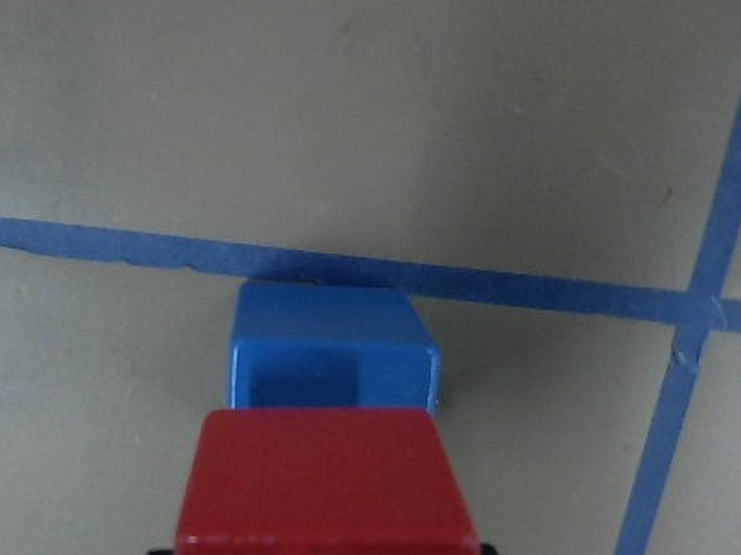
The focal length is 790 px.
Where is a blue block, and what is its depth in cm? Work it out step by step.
Pixel: (333, 349)
Edges: (231, 343), (438, 349)
Size in the image = sqrt((438 - 231)^2 + (349 - 343)^2) = 207 px
Actual size ≈ 4.8 cm
Distance from the camera = focal length * actual size / size in the image = 790 * 4.8 / 207 = 18.3 cm
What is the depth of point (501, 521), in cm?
25.3
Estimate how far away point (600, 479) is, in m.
0.249
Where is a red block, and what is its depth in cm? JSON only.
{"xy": [326, 554], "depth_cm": 12.6}
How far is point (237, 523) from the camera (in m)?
0.129
